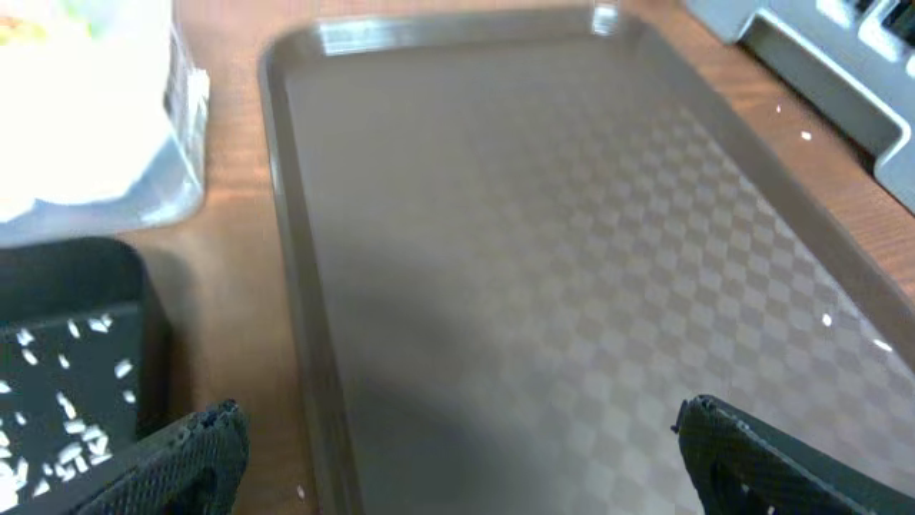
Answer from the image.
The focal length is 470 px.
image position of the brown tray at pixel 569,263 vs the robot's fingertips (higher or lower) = higher
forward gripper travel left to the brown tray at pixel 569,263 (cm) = 14.8
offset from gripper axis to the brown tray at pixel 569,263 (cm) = right by 5.8 and down by 3.8
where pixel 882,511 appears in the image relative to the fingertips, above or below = below
